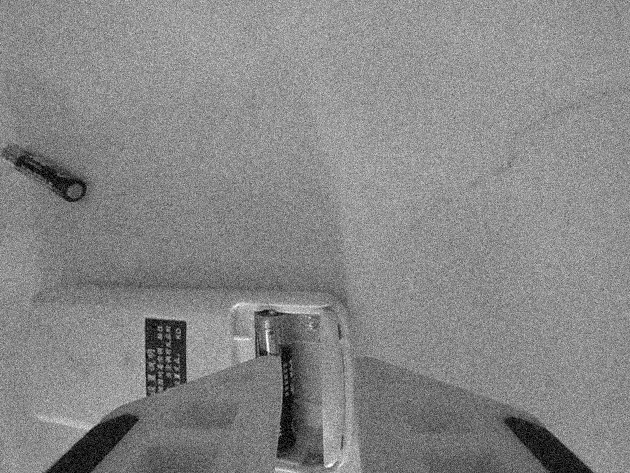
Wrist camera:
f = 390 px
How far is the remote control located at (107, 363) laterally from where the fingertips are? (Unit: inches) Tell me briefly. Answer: It comes to 2.9in left.
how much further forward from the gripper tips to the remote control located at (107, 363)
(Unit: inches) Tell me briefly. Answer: 1.2in along the approach axis.
